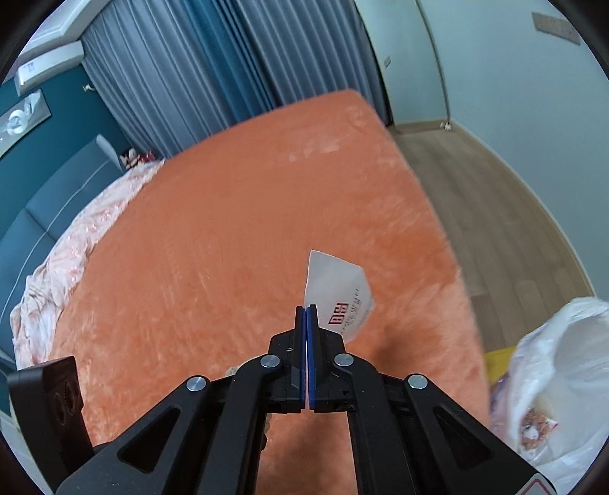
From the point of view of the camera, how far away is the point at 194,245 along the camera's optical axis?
503 mm

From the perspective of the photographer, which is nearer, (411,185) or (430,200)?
(411,185)

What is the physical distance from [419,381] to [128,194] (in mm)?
1737

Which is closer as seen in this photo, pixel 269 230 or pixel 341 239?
pixel 341 239

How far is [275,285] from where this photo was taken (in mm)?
342

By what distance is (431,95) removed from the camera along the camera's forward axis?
4.413 feet

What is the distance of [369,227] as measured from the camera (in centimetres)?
35.1

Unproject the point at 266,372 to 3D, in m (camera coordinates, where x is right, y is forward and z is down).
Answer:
(-0.014, 0.075, 0.041)

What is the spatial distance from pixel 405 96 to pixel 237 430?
2026 mm

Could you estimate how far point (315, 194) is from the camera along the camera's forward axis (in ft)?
1.500

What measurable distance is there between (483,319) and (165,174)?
1.691m

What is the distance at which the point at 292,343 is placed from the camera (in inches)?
3.86

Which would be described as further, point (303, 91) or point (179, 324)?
point (303, 91)

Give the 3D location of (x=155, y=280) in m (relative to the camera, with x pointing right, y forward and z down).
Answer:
(-0.353, 0.474, 0.057)

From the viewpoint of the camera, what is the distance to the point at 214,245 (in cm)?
47.2

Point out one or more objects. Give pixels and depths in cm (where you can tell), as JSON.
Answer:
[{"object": "white paper packet", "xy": [338, 293], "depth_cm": 15.7}, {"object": "open white plastic bag", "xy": [563, 365]}]

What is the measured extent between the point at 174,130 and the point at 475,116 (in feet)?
7.831

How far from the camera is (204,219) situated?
565 mm
